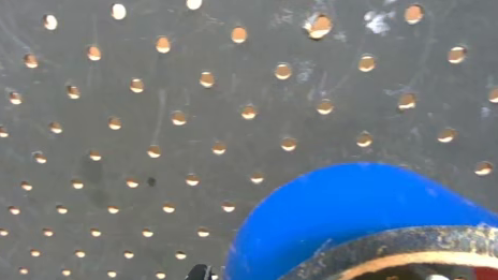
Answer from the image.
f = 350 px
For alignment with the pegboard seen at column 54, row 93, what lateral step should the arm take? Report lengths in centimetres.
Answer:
7.5 left
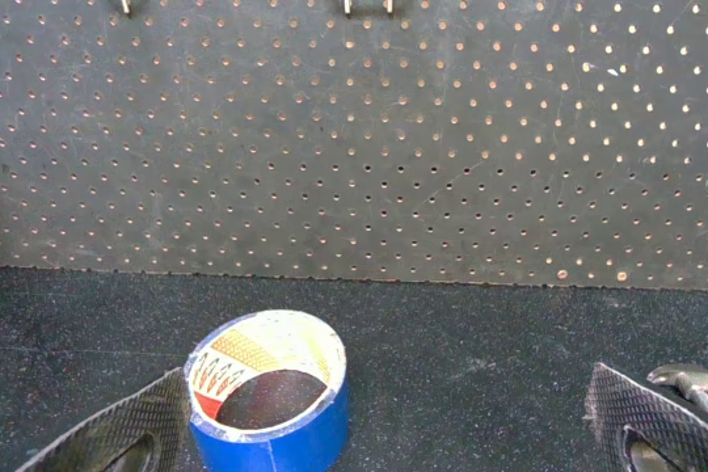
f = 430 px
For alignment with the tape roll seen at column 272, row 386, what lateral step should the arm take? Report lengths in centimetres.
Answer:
8.0 left
